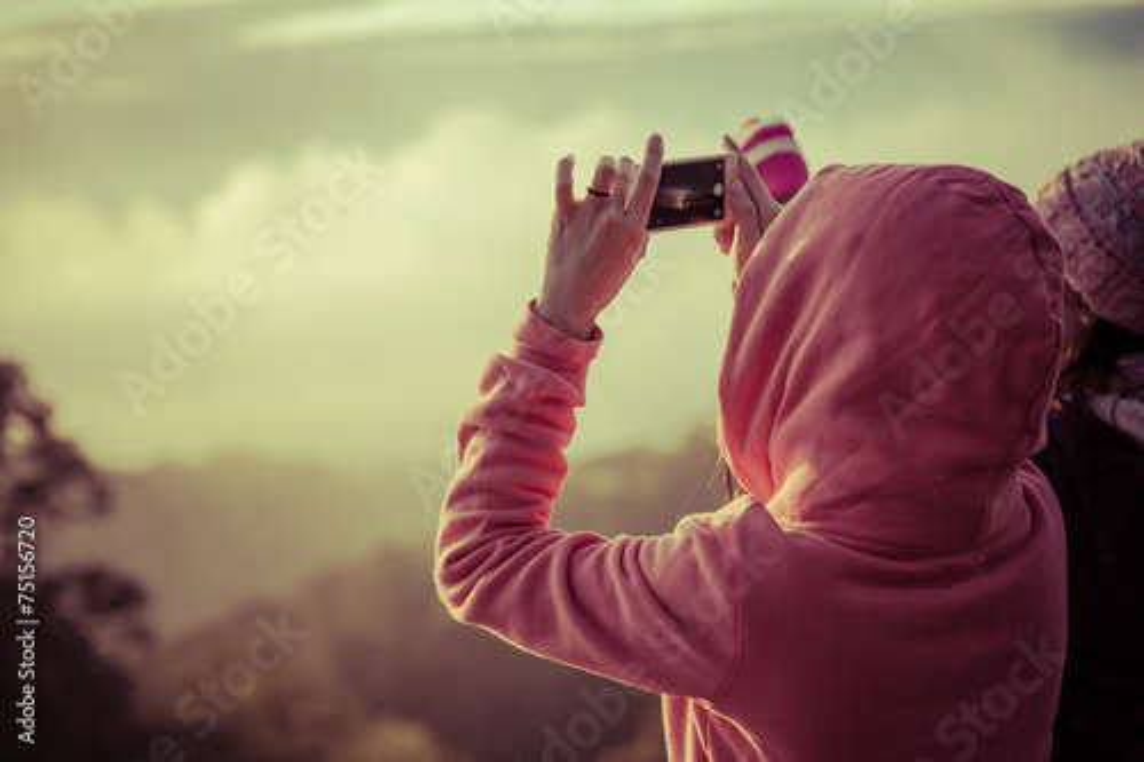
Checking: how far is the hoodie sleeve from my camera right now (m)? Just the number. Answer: 0.945
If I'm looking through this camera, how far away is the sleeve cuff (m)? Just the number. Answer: 1.004
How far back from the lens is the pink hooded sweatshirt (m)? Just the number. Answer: 0.908
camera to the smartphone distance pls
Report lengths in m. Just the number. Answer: 1.147
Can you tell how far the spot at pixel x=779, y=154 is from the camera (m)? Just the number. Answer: 1.345
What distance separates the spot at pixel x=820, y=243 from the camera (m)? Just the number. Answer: 0.937
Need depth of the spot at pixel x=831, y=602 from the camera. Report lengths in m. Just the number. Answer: 0.889
